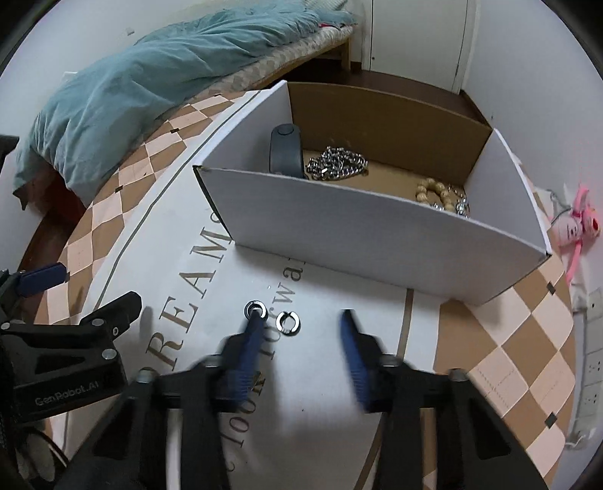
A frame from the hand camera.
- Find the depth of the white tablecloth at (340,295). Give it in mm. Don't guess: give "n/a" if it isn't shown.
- 134 mm.
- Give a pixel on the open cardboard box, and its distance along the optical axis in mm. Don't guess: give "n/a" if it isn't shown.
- (378,241), 104 mm
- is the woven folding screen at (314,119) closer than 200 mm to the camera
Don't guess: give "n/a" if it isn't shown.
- n/a
